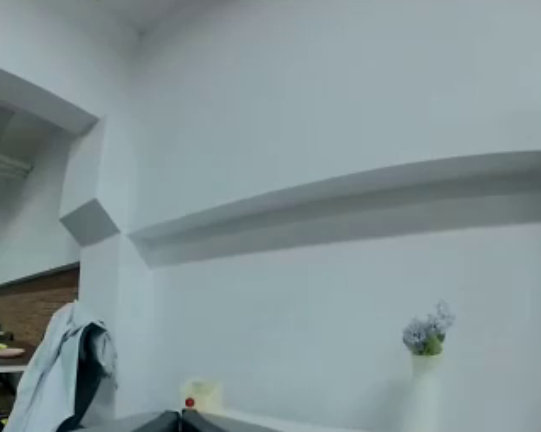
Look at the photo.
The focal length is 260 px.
From the camera, how far is the surface at (145,325)? Answer: Around 105.8 cm
From the camera, how far is the surface at (313,417)? Answer: Around 71.9 cm
From the camera, how far is the surface at (342,77)? Answer: Around 93.5 cm
From the camera, how far is the surface at (14,252)? Answer: Around 191.7 cm
From the camera, how far is the surface at (60,169)? Answer: Around 185.2 cm
From the camera, how far is the surface at (142,376)? Answer: Around 94.3 cm
Any idea how far the surface at (145,325) is from the surface at (60,169)? Answer: Around 179.9 cm
Let me know the depth of the surface at (45,108). Answer: Around 108.0 cm
